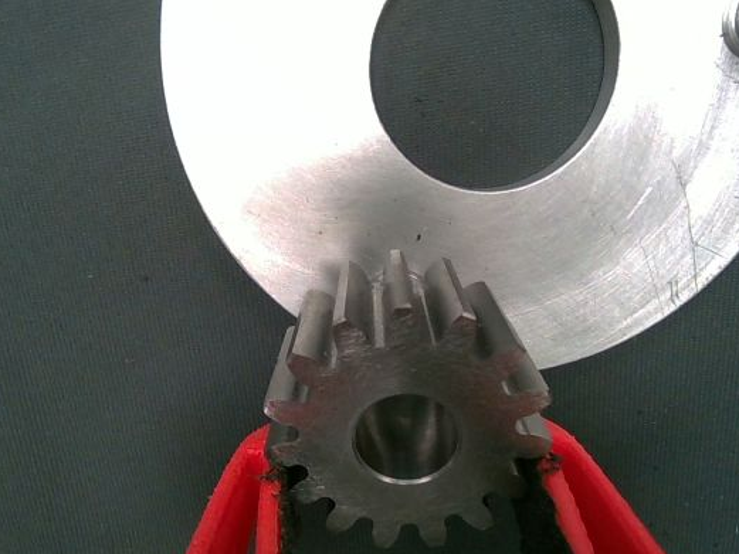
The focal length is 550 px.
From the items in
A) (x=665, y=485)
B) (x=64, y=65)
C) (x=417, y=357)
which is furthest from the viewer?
(x=665, y=485)

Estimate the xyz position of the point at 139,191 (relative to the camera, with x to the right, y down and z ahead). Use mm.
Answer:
(-53, -20, 125)

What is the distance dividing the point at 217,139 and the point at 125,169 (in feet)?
0.081

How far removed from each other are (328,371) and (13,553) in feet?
0.445

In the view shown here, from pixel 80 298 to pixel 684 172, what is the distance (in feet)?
0.463

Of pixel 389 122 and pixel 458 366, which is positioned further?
pixel 389 122

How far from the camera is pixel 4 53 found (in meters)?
0.118

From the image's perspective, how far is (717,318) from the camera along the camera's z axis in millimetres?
134

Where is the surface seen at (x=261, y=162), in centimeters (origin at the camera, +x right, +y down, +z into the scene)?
(-2.3, -2.5, 11.8)

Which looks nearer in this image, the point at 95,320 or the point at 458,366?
the point at 458,366

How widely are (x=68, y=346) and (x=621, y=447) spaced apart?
0.144m

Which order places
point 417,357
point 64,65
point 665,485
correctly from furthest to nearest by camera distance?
1. point 665,485
2. point 64,65
3. point 417,357

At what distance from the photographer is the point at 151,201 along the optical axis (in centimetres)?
12.5

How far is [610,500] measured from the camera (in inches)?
2.84

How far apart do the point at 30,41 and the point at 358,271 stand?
0.291ft

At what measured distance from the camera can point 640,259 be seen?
0.124m

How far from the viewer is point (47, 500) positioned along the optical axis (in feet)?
0.467

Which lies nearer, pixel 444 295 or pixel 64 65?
pixel 444 295

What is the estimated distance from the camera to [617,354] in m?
0.136

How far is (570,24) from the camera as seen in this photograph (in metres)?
0.118

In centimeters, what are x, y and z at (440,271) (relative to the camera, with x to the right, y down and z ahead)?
(1.2, -0.1, 9.3)

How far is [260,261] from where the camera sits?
12.3 cm
